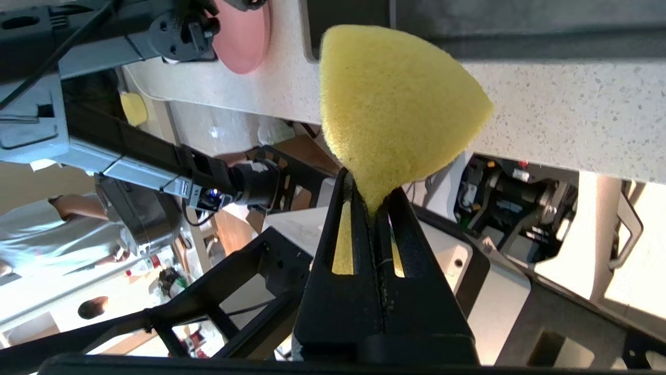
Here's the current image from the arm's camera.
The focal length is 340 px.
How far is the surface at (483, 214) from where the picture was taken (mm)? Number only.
1044
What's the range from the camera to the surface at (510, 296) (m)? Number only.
0.420
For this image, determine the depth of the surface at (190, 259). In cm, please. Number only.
147.7
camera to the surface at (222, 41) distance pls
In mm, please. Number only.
650
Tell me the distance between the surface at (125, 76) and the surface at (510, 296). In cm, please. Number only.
131.7
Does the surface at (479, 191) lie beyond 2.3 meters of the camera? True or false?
false
